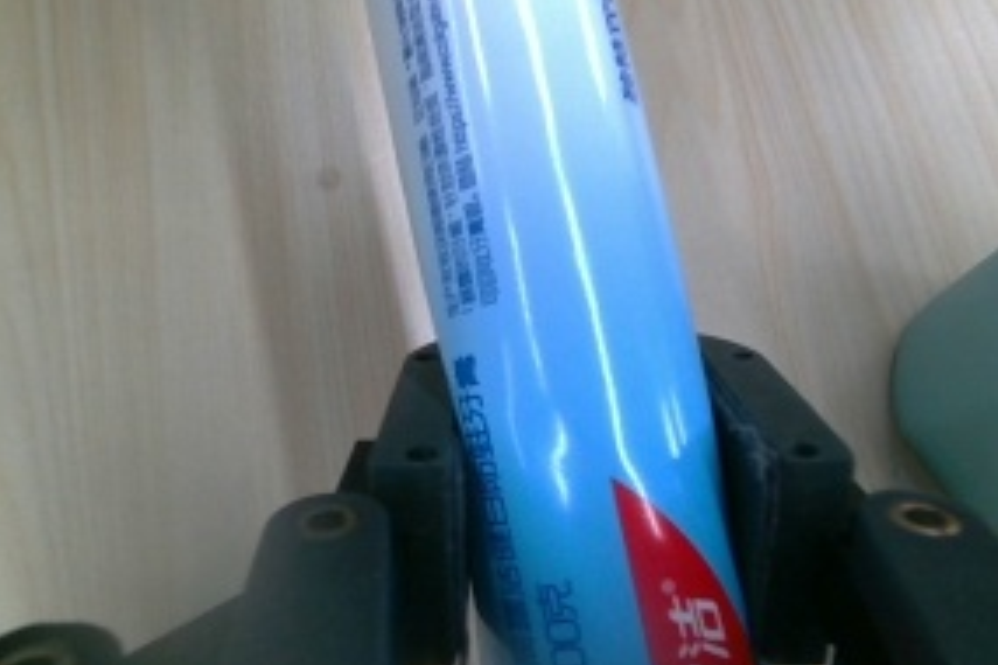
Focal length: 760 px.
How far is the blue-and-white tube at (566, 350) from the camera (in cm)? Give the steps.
Actual span ≈ 2.7 cm
Edges: (450, 370), (692, 330)
Span in pixels = √((692 − 450)² + (370 − 330)²) = 245 px
Distance = focal length × actual span / span in pixels = 760 × 2.7 / 245 = 8.4 cm
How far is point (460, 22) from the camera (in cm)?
8.5
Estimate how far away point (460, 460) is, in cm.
8.3
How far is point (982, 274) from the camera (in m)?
0.17
